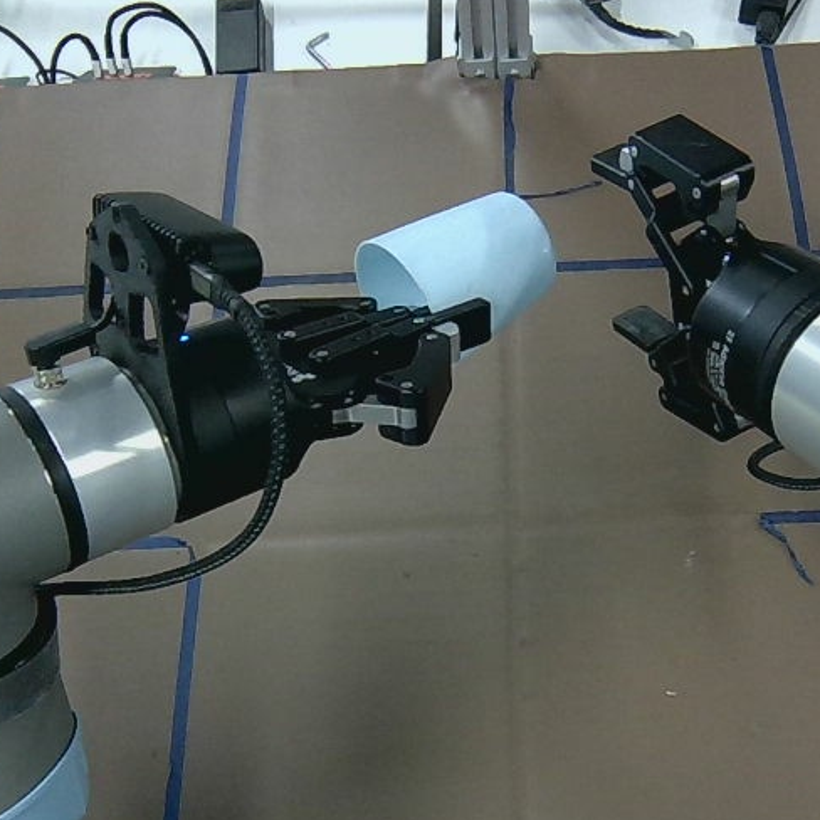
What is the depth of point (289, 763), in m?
0.822
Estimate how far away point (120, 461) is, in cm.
44.3
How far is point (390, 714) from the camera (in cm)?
83.2
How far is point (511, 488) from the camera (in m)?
0.900
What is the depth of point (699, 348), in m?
0.511
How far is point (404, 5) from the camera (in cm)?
122.7
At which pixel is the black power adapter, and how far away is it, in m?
(244, 24), 1.216 m
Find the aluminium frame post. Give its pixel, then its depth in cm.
(494, 41), 102.9 cm
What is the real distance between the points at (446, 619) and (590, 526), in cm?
13.0
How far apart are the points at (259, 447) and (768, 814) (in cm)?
47.4
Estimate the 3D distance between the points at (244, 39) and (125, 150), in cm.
23.1
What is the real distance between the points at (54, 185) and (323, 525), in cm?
43.2
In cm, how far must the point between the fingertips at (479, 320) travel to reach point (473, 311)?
1.5
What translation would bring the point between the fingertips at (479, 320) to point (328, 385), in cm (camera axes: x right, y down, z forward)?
-6.4, 4.4, -8.1
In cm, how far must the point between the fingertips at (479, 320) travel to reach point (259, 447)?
15.4
